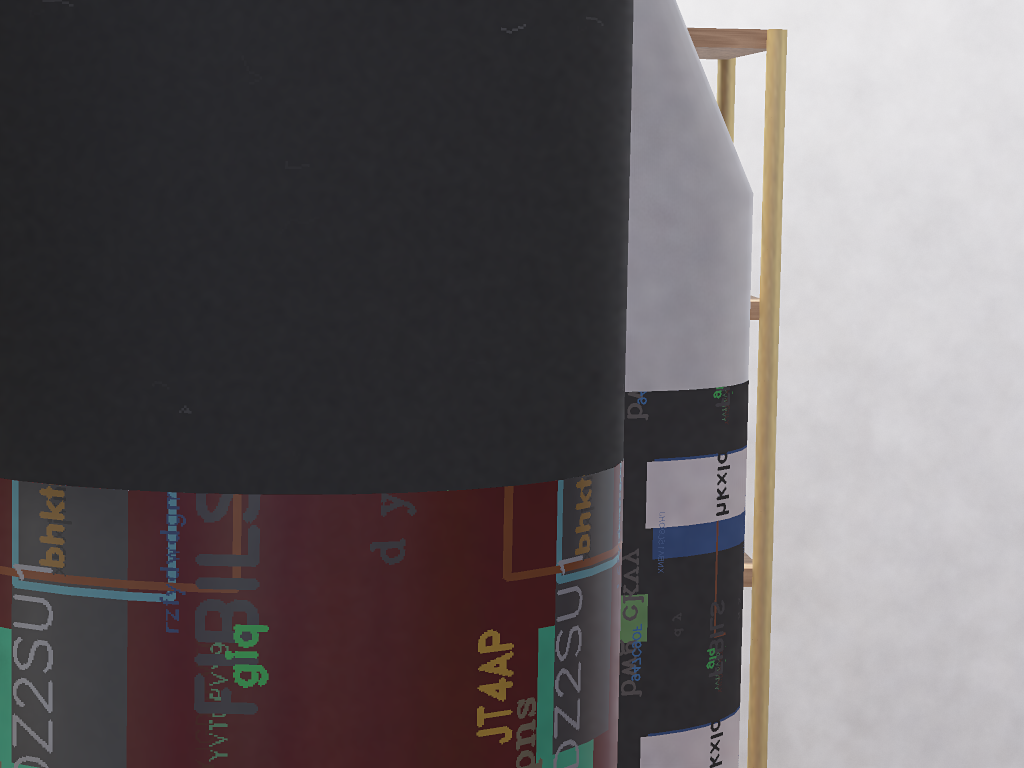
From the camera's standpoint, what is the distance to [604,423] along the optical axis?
317 mm

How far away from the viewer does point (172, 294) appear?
0.945ft

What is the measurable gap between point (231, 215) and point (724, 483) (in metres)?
0.226

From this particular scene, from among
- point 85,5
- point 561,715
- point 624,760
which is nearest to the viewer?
point 85,5

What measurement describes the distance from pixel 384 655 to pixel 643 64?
21.7cm

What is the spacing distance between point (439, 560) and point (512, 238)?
37 millimetres

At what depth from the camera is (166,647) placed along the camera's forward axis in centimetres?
29.1

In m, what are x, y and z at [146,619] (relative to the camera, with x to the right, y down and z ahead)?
(-0.040, 0.026, 0.292)

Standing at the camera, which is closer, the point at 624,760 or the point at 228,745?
the point at 228,745

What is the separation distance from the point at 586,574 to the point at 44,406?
6.7cm

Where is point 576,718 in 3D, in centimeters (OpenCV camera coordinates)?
(0.8, 4.0, 31.4)

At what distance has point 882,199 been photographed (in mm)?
2523

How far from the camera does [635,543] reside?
48.4cm

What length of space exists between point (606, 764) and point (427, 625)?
0.040 meters

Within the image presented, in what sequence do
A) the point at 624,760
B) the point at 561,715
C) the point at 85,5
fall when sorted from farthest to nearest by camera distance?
the point at 624,760 → the point at 561,715 → the point at 85,5

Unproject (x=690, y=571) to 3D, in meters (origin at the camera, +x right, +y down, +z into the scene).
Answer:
(0.033, 0.035, 0.491)

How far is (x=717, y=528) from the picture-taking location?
1.629 ft

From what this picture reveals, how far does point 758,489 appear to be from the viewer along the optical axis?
1999mm

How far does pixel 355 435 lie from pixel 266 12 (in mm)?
47

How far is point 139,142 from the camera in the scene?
0.287 meters

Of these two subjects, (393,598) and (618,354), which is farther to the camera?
(618,354)

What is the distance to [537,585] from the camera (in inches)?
12.02
